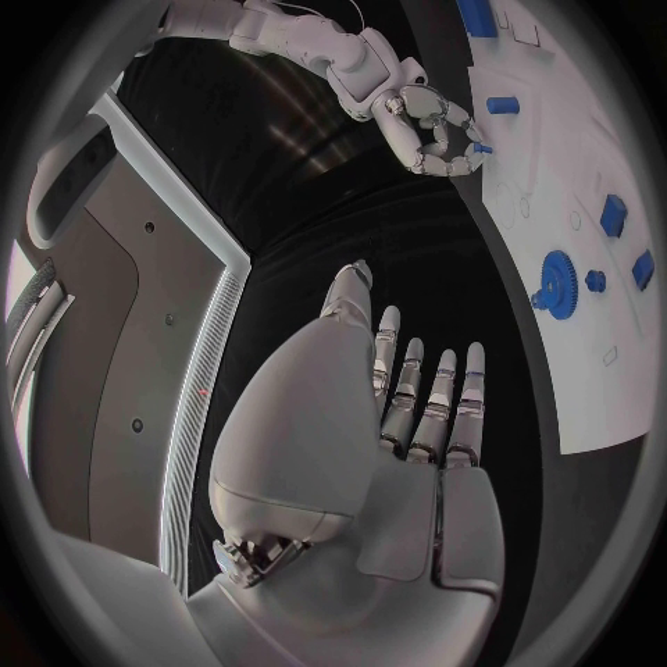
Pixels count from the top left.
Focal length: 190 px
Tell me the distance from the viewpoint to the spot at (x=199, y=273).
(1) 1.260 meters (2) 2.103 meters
1
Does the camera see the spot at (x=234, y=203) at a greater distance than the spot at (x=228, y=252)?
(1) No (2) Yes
1
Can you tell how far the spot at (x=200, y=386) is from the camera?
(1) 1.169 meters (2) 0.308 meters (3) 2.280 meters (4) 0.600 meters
1
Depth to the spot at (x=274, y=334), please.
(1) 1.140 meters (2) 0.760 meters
1
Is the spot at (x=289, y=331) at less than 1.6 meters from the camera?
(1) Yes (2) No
1
